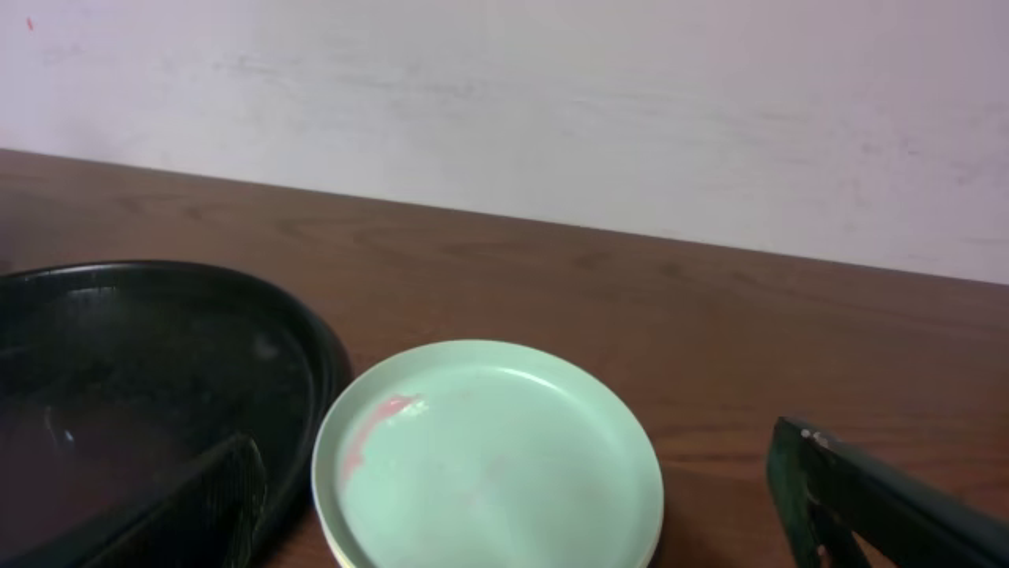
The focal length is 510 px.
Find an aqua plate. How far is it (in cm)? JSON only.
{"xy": [484, 464], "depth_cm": 29.5}
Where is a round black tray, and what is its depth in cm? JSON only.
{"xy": [166, 355], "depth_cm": 36.0}
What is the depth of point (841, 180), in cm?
54.7
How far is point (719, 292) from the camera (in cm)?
51.3
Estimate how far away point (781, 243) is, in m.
0.593
